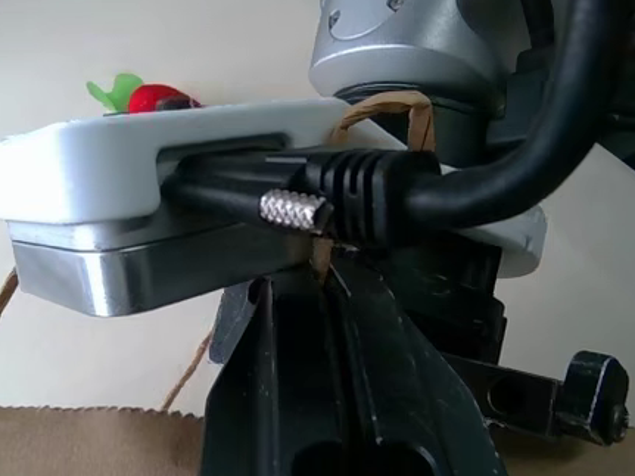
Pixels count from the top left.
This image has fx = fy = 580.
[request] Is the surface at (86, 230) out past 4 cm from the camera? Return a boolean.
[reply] true
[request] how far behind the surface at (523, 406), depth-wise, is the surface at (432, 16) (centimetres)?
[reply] 2.9 cm
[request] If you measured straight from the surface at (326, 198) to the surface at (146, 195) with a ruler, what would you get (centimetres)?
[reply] 2.1 cm
